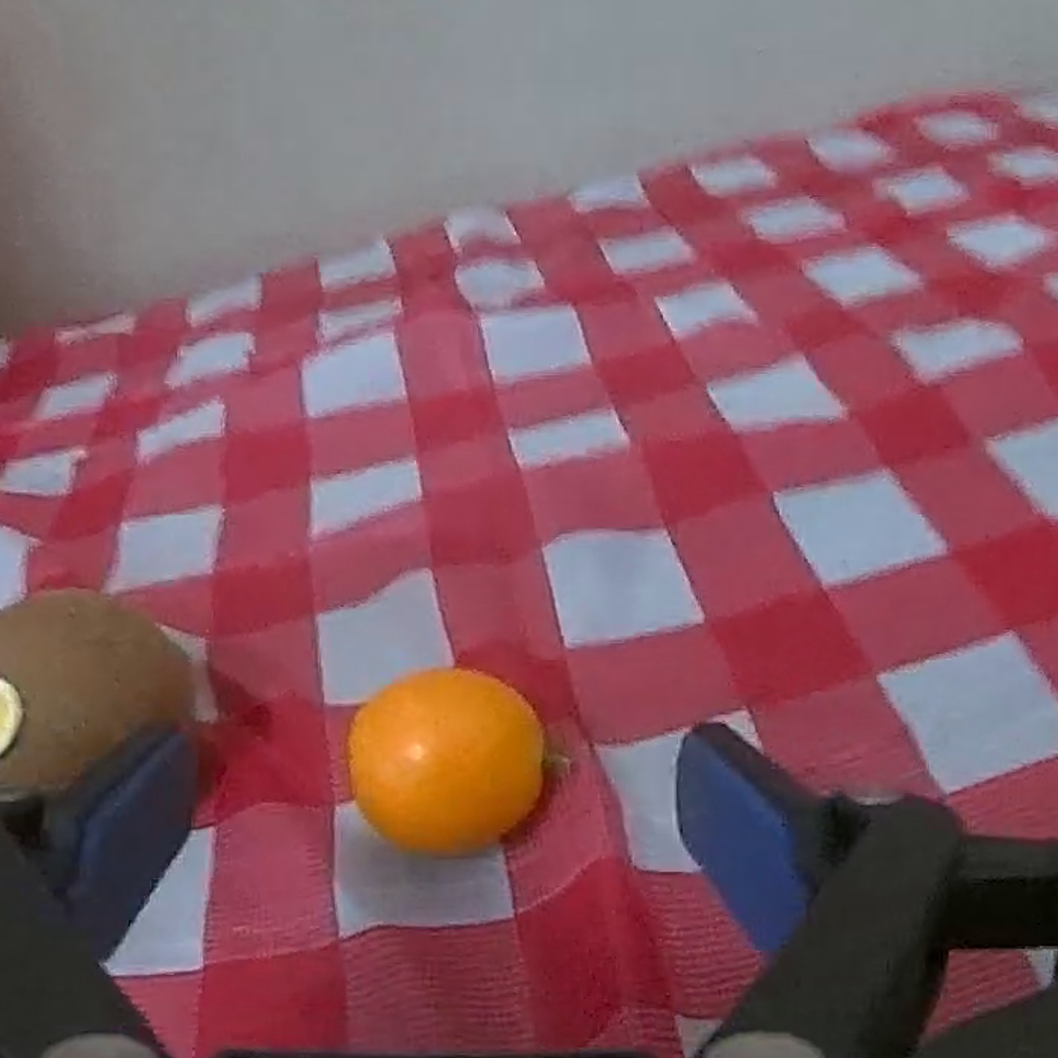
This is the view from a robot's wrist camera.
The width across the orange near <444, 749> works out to 32 mm.
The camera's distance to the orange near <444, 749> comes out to 176 mm.
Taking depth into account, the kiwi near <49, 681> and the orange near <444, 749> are 73 mm apart.
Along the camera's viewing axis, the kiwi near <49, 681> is 193 mm out.
